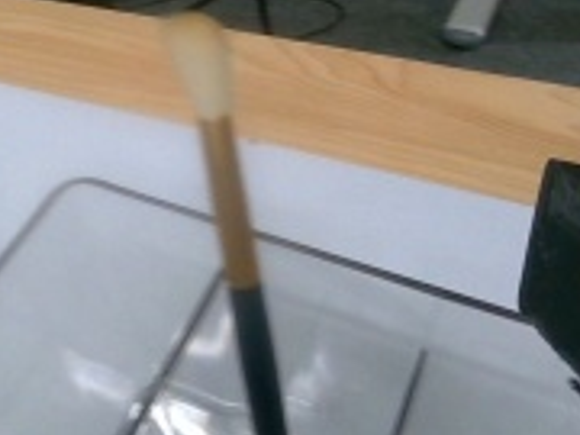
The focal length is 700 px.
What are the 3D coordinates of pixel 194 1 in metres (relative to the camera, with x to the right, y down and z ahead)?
(-0.208, -0.471, 1.486)

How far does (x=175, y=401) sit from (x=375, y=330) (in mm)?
71

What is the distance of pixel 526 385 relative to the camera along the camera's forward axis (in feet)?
0.766

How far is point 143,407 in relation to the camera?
0.229 m

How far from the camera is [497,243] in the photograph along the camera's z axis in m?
0.269

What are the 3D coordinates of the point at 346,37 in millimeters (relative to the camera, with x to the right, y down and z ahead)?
(108, -359, 1399)

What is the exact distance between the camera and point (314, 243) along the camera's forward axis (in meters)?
0.271

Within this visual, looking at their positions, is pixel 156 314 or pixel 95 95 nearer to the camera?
pixel 156 314

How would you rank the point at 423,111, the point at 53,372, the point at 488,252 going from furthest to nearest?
the point at 423,111 > the point at 488,252 > the point at 53,372

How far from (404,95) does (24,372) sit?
0.718ft

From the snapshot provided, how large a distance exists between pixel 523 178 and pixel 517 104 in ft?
0.158

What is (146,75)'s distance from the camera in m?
0.370

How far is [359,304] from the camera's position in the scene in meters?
0.253

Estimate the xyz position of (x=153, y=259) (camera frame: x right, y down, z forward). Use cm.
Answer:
(-5.3, 1.6, 26.7)

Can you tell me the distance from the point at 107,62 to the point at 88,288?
0.545ft

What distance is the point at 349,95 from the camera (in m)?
0.353

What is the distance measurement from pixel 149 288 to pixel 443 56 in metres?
1.182

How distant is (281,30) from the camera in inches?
56.05

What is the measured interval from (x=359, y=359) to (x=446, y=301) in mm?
37

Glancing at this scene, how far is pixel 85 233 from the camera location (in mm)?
277

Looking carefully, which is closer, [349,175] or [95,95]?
[349,175]

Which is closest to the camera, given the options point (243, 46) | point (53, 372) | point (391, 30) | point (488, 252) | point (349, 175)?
point (53, 372)

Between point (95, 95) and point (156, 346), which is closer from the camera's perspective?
point (156, 346)
